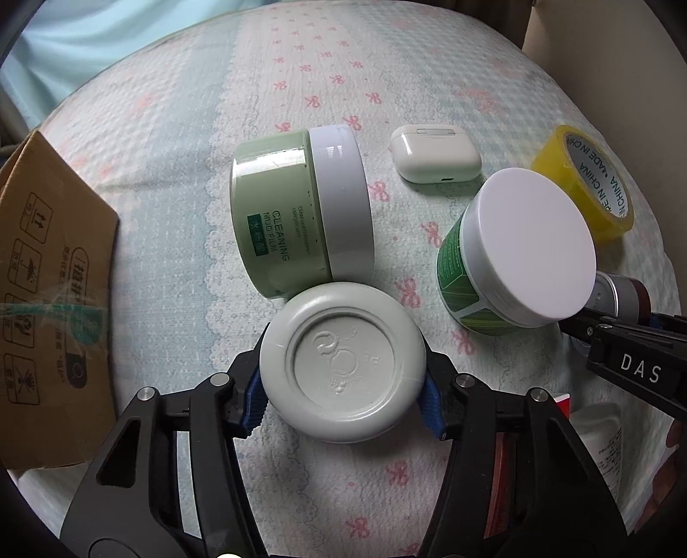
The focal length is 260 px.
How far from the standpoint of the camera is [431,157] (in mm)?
139

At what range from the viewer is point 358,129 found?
0.162 metres

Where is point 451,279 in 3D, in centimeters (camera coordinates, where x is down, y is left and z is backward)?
(0.7, -4.8, -10.9)

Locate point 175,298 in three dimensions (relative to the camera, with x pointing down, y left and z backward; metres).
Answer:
(0.020, 0.092, -0.123)

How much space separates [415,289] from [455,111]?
15.4 cm

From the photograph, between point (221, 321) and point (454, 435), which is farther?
point (221, 321)

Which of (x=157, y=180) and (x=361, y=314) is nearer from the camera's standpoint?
(x=361, y=314)

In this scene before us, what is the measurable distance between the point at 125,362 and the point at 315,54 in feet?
0.997

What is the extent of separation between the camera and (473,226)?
0.087 meters

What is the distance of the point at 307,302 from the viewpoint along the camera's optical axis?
84mm

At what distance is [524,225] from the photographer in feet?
0.272

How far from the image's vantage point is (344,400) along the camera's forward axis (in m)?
0.074

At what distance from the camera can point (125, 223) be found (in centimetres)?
13.9

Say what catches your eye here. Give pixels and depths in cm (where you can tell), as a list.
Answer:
- white lid (520, 253): 7.9 cm
- green mud-film jar (296, 210)
- cardboard box (47, 301)
- round grey-white jar (342, 365): 7.8 cm
- white earbud case (436, 153): 13.9 cm

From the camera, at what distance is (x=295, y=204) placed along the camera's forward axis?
73 mm

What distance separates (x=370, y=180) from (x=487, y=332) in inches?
4.09

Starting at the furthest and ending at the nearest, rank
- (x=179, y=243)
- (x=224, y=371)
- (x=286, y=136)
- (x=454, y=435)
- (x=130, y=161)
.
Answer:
(x=130, y=161), (x=179, y=243), (x=224, y=371), (x=286, y=136), (x=454, y=435)

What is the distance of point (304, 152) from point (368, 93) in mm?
146
